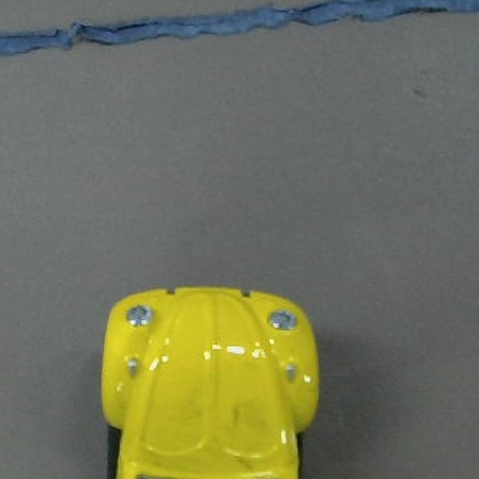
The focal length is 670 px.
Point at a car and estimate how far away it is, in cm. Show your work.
Pixel: (208, 367)
Opposite edges: (103, 404), (316, 404)
Size in the image = 316 - 103 = 213 px
Actual size ≈ 4.4 cm
Depth = focal length × actual size / size in the image = 670 × 4.4 / 213 = 13.8 cm
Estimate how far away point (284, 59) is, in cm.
19.8
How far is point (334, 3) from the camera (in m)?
0.200
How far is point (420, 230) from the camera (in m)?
0.185
